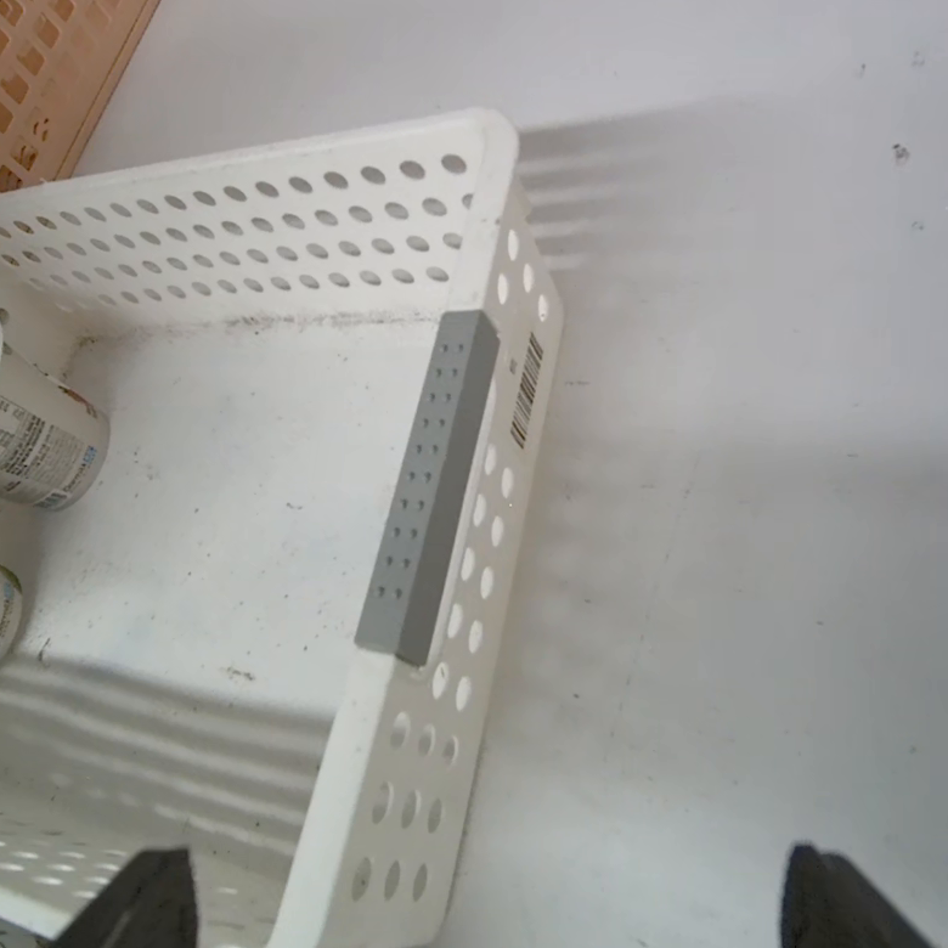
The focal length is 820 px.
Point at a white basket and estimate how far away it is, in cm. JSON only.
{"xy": [191, 711], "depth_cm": 28.7}
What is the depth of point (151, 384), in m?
0.376
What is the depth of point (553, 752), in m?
0.231
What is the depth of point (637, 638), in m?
0.236
